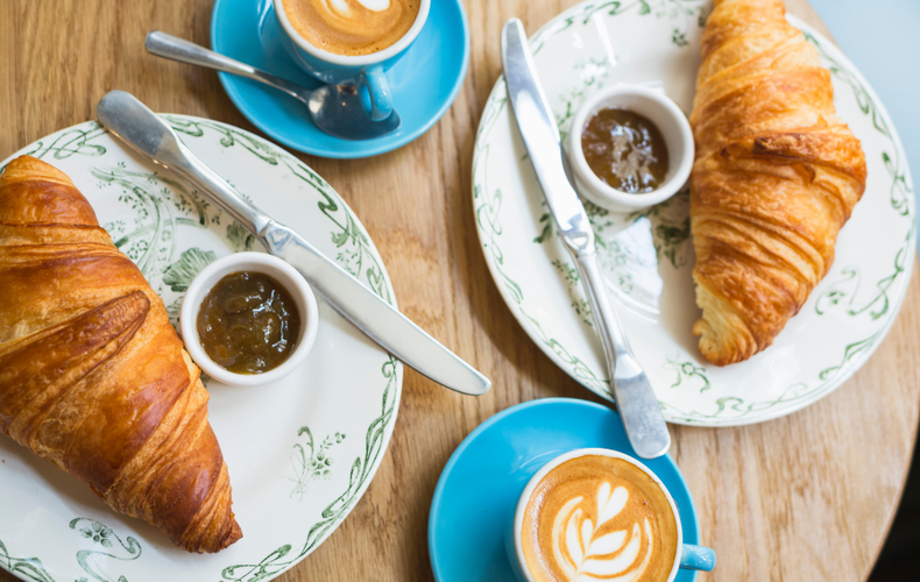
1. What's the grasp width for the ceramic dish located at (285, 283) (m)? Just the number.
0.06
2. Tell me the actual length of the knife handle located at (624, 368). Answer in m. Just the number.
0.11
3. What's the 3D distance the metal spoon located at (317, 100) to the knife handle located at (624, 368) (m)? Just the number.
0.20
